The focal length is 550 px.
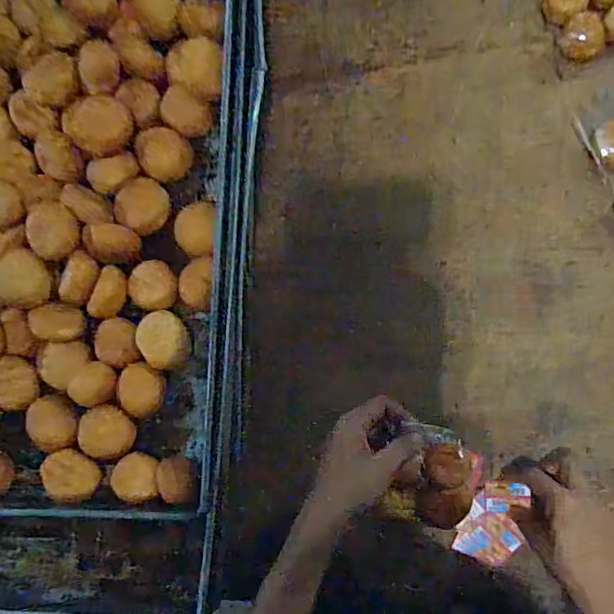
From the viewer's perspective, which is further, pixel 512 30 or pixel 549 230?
pixel 512 30

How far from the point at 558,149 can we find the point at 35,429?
0.645 m

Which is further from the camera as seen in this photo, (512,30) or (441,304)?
(512,30)

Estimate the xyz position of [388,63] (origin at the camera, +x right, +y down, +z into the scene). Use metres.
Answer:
(0.104, -0.278, 0.745)

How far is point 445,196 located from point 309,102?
19.9cm

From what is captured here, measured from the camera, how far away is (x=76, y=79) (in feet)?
2.094

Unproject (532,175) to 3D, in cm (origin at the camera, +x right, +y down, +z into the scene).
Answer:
(26.5, -14.2, 66.9)

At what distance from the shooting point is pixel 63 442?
54.5 centimetres

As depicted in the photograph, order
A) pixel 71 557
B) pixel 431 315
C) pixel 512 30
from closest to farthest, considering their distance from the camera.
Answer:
1. pixel 71 557
2. pixel 431 315
3. pixel 512 30

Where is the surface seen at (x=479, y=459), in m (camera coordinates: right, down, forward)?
(0.196, 0.174, 0.582)

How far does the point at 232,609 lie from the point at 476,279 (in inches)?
17.46

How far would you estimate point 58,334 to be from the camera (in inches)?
22.41

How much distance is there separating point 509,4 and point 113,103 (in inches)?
18.70

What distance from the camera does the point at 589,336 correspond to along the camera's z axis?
60.6 cm

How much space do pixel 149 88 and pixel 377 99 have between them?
26.7cm

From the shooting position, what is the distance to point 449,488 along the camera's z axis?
47.1cm

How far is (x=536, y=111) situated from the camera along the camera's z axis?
0.691 metres

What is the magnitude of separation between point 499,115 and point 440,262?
0.190 meters

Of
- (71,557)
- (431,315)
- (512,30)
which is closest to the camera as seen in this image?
(71,557)

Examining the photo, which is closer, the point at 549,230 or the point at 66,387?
the point at 66,387

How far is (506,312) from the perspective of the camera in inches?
24.67

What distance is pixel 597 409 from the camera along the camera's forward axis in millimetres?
581

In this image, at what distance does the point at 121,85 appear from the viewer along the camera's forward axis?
0.626m
